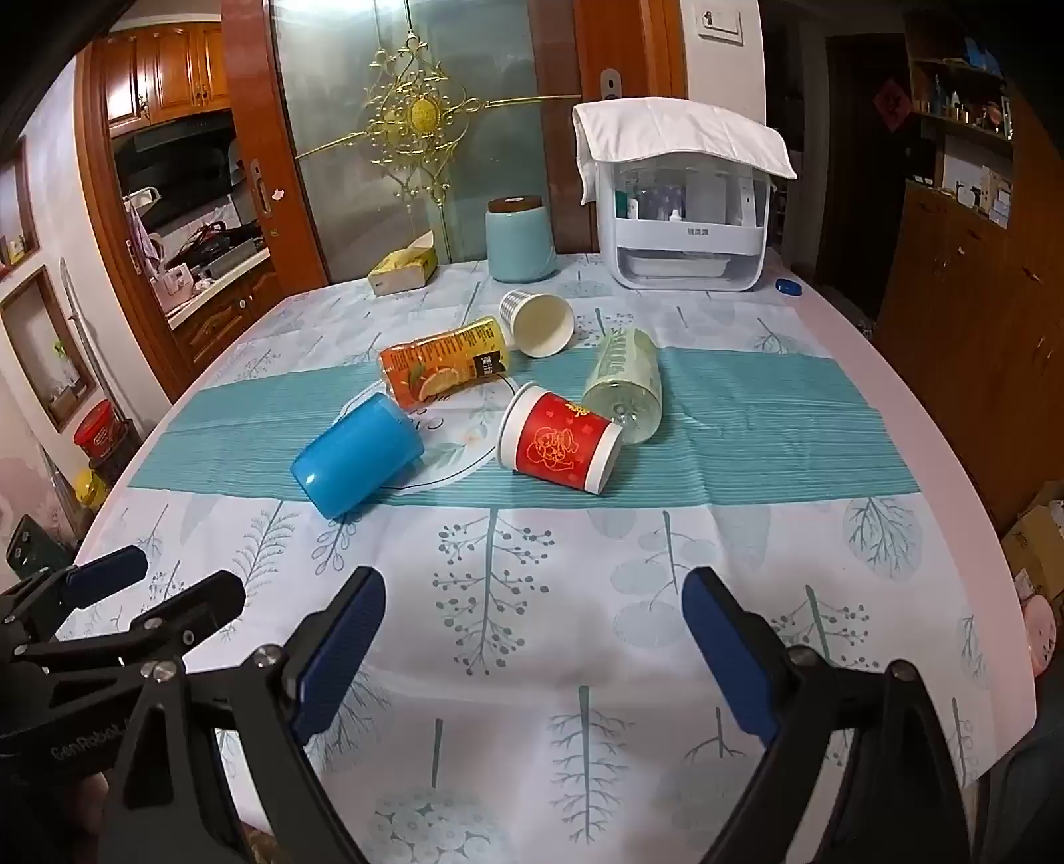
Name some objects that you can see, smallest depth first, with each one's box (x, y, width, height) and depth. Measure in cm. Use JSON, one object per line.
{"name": "red paper cup", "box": [497, 383, 125, 111], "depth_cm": 27.5}
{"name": "blue plastic cup", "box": [291, 393, 133, 126], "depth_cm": 28.7}
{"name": "orange beverage can", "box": [379, 317, 130, 93], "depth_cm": 36.7}
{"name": "white towel", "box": [573, 97, 224, 107], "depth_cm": 38.0}
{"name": "white paper cup", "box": [500, 289, 75, 69], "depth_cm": 43.1}
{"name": "white storage box", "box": [574, 98, 221, 192], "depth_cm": 45.4}
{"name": "teal canister", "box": [485, 196, 72, 87], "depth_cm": 56.2}
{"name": "cardboard box", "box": [368, 231, 70, 65], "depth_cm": 62.3}

